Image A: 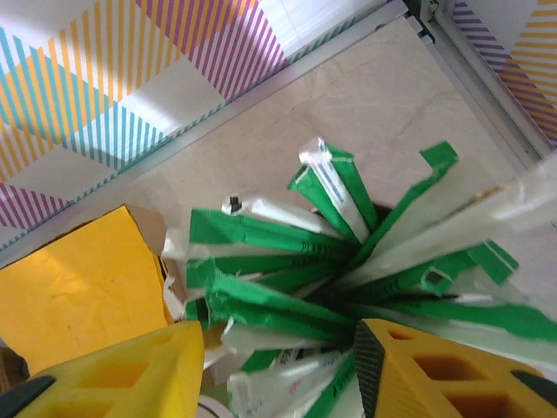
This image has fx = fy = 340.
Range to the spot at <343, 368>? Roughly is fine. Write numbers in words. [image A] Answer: Sixteen centimetres
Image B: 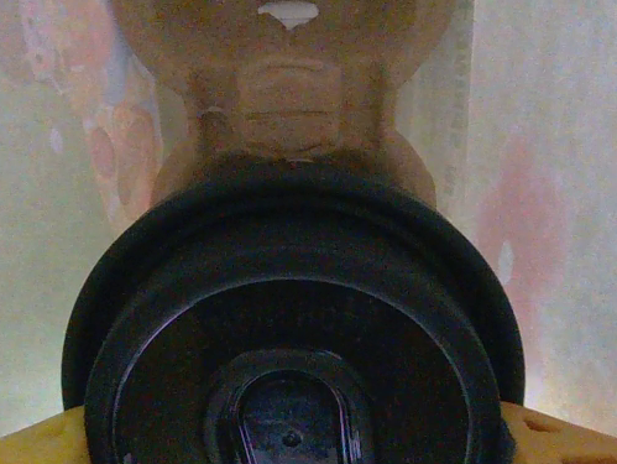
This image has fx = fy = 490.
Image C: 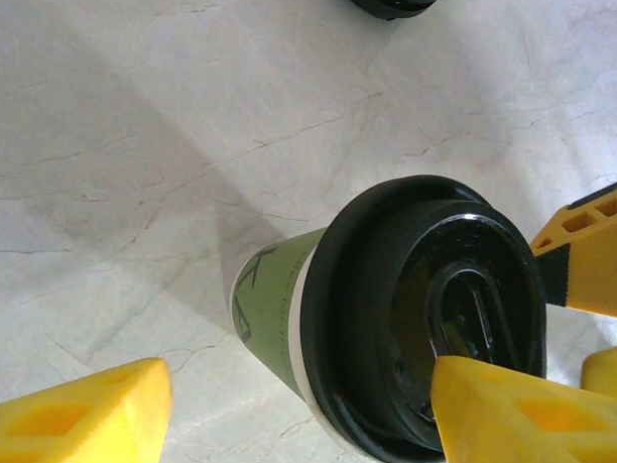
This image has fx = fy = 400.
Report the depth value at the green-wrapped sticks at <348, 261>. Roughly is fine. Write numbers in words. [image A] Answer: Twenty-two centimetres
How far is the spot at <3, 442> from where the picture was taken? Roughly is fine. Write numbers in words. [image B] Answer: Seven centimetres
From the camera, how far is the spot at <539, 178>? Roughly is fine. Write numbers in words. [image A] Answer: Eight centimetres
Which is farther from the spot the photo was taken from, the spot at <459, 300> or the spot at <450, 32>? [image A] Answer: The spot at <450, 32>
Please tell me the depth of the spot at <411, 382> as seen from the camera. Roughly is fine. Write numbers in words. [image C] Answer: Eleven centimetres
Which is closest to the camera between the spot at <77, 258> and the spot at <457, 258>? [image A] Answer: The spot at <457, 258>
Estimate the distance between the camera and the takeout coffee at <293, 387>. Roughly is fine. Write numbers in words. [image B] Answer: Eight centimetres
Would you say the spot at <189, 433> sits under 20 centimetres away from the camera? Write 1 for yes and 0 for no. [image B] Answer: 1
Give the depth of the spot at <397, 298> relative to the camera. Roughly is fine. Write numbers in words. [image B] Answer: Seven centimetres
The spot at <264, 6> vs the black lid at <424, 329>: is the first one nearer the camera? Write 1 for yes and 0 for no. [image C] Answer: 0
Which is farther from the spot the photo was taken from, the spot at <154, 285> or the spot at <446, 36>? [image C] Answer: The spot at <446, 36>
